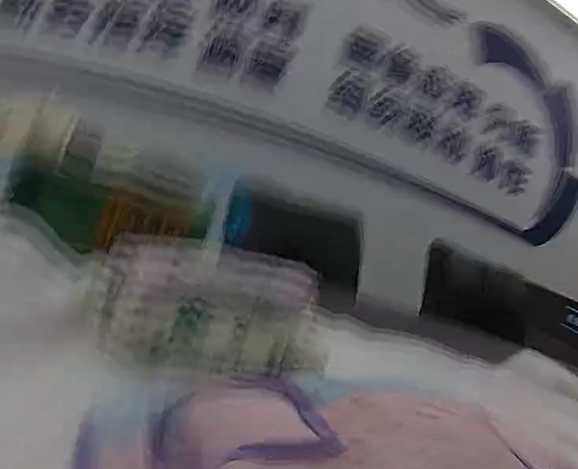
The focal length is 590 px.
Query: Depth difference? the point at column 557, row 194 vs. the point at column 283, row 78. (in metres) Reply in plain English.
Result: Something like 0.69 m.
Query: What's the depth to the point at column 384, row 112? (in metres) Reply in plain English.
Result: The point at column 384, row 112 sits about 3.04 m away.
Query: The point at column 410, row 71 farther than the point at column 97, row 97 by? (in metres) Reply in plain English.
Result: Roughly 0.51 m farther from the camera.
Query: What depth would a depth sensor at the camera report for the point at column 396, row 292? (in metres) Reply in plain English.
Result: 3.23 m, roughly.
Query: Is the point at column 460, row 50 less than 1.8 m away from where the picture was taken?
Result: No.
